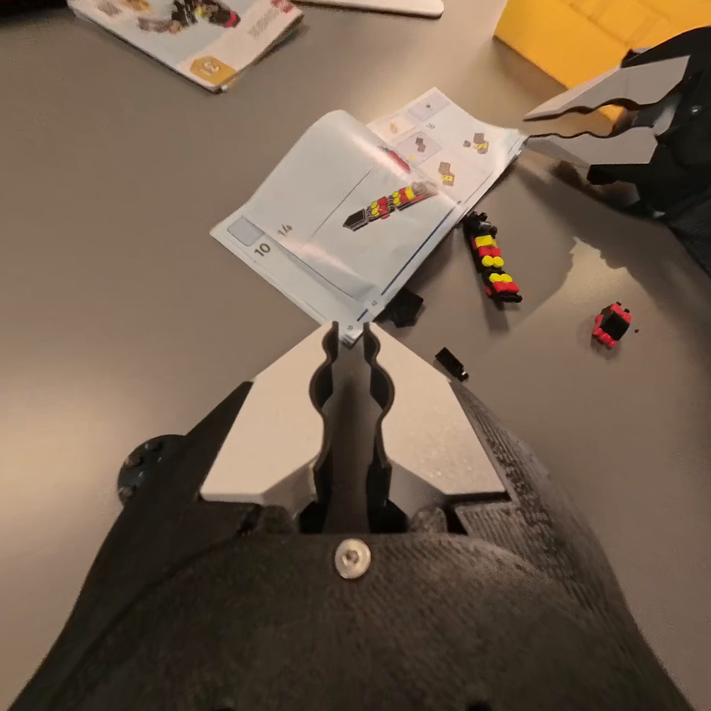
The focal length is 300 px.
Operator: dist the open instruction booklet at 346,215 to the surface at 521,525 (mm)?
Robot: 173 millimeters
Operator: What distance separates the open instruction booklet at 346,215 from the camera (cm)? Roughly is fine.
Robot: 18 centimeters
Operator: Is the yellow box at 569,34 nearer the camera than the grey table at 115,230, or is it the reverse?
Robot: the grey table
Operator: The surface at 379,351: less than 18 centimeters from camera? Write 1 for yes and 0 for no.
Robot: 1
